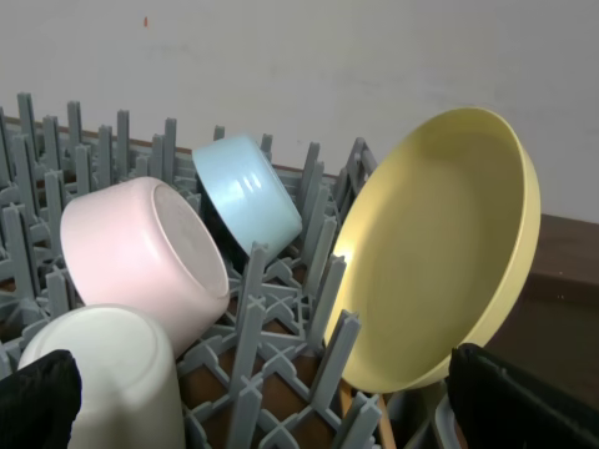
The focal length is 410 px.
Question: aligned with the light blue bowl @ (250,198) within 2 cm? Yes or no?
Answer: no

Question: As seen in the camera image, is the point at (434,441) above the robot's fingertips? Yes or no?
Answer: no

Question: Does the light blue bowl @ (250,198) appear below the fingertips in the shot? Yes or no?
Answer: no

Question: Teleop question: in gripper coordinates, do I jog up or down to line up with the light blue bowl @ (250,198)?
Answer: down

